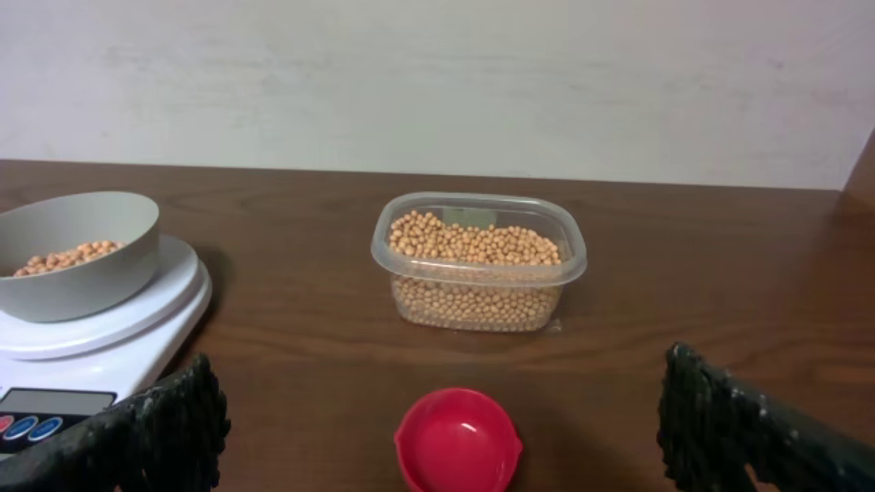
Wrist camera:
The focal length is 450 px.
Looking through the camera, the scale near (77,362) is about 284 millimeters away.
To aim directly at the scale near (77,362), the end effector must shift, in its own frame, down.
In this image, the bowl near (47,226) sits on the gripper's left.
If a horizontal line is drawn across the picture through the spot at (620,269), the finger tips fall below it.
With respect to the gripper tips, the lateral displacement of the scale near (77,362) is 232 millimeters to the left.
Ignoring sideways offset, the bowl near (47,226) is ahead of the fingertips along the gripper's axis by 241 millimeters.
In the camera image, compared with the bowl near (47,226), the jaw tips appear lower.
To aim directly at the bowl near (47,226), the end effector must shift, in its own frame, down.
